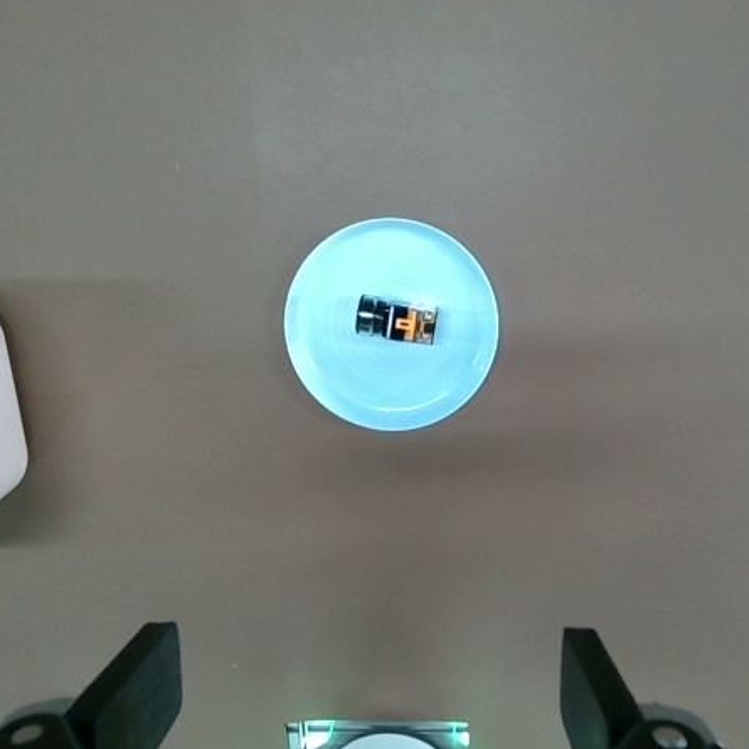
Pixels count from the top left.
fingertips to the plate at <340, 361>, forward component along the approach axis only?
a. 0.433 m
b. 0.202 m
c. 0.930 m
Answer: a
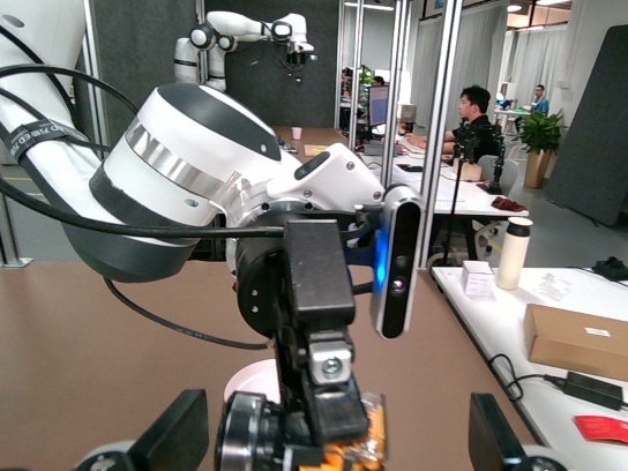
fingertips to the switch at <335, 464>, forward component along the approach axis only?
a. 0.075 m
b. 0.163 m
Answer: a
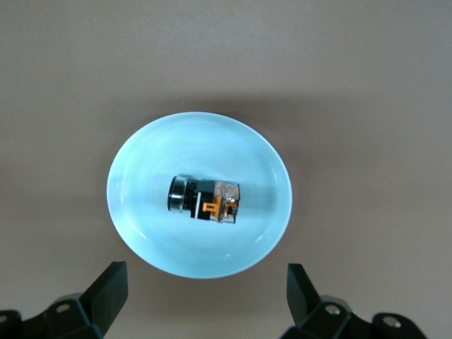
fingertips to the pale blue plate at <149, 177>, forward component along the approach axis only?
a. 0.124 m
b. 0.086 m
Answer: a
